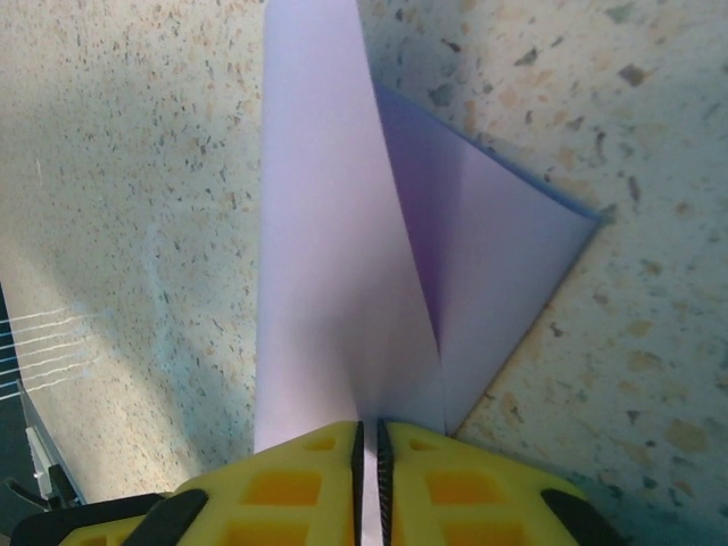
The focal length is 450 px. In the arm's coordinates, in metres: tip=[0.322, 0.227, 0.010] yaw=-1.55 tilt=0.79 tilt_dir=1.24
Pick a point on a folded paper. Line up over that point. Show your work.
Folded paper: at (341, 249)
Spot straight below the gripper: (386, 434)
Error right in the picture ≈ -0.006 m
Error up in the picture ≈ 0.040 m
Picture right, in the arm's axes = (cos(yaw), sin(yaw)) = (cos(-1.55), sin(-1.55)) = (0.021, -1.000)
Picture up, in the arm's axes = (-sin(yaw), cos(yaw)) = (1.000, 0.021)
Move = error right × picture right + error up × picture up = -0.006 × (0.021, -1.000) + 0.040 × (1.000, 0.021) = (0.040, 0.007) m
New position = tip + move = (0.322, 0.227) + (0.040, 0.007) = (0.362, 0.234) m
Distance to move = √(0.040² + 0.007²) = 0.041 m
Lined up before moving (within 0.02 m)? 0.041 ≥ 0.02, so no
